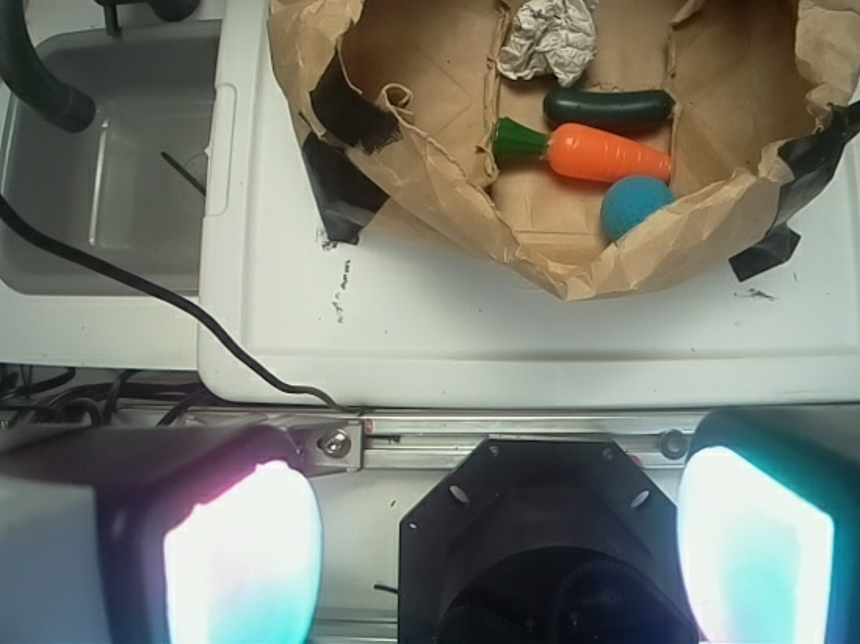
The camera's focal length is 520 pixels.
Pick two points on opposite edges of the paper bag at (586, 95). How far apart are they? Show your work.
True span ≈ 21.2 cm
Endpoints: (287, 95), (849, 95)
Apparent span = 849 - 287 = 562 px
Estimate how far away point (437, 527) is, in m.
0.254
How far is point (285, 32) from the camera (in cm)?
19.9
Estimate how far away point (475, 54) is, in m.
0.300
